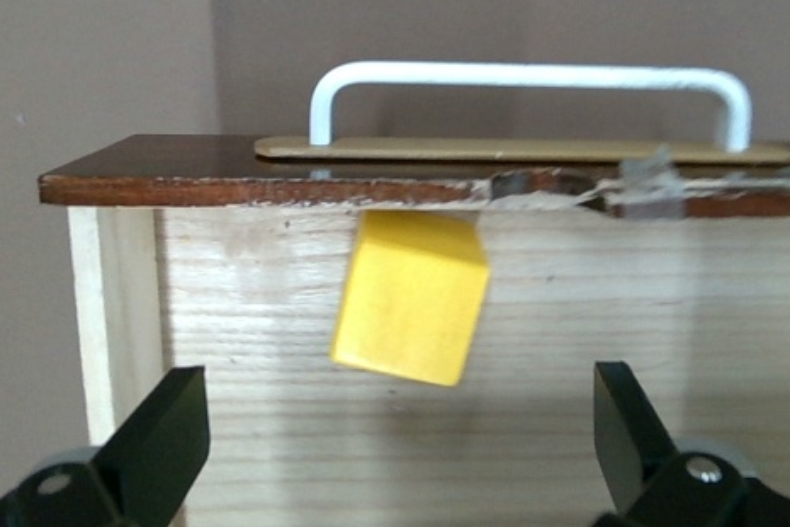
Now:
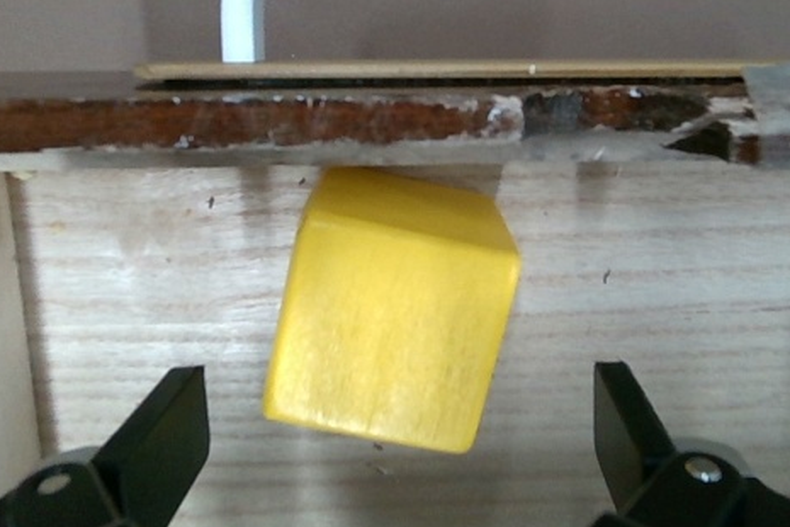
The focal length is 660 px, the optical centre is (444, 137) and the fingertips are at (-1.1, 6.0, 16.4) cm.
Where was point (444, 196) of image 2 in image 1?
[442, 225]
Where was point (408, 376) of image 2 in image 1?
[419, 338]
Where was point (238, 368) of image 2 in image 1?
[300, 335]
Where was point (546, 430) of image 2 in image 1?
[507, 383]
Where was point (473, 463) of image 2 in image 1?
[456, 404]
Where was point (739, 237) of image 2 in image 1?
[640, 254]
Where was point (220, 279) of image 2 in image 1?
[290, 275]
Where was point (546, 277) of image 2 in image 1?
[508, 279]
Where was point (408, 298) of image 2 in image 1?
[421, 291]
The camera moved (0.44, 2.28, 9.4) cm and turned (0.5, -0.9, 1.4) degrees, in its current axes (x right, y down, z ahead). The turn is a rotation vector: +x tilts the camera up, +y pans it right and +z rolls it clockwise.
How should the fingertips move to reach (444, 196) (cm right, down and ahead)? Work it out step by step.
Match in image 1: (442, 225)
Lens distortion: small
Corrected for the turn = (442, 225) rotated by (-0.5, 0.9, -1.4) degrees = (455, 231)
Shift in y = 231 - 196 = 35 px
Pixels from centre = 231 - 137 = 94 px
Depth = (focal length * move down - pixels from centre * move ahead) / shift = (660 * 2.28 - 94 * 9.4) / 35 = (1504.8 - 883.6) / 35 = 621.2 / 35 = 17.7 cm
Right of the camera = (x - centre x) * depth / focal length = (444 - 444) * 17.7 / 660 = 0.0 cm
Down from the camera = (y - centre y) * depth / focal length = (196 - 137) * 17.7 / 660 = 1.6 cm
Offset = (right, down, depth) - fingertips = (0.0, 1.6, 17.7) - (-1.1, 6.0, 16.4) = (1.1, -4.4, 1.3) cm
Is that point where the fingertips would close? no
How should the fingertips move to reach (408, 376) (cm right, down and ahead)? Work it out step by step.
Match in image 1: (419, 338)
Lens distortion: small
Corrected for the turn = (419, 338) rotated by (-0.5, 0.9, -1.4) degrees = (434, 345)
Shift in y = 345 - 376 = -31 px
Pixels from centre = 345 - 137 = 208 px
Depth = (focal length * move down - pixels from centre * move ahead) / shift = (660 * 2.28 - 208 * 9.4) / (-31) = (1504.8 - 1955.2) / (-31) = -450.4 / (-31) = 14.5 cm
Right of the camera = (x - centre x) * depth / focal length = (408 - 444) * 14.5 / 660 = -0.8 cm
Down from the camera = (y - centre y) * depth / focal length = (376 - 137) * 14.5 / 660 = 5.3 cm
Offset = (right, down, depth) - fingertips = (-0.8, 5.3, 14.5) - (-1.1, 6.0, 16.4) = (0.3, -0.7, -1.9) cm
Is that point where the fingertips would close? yes
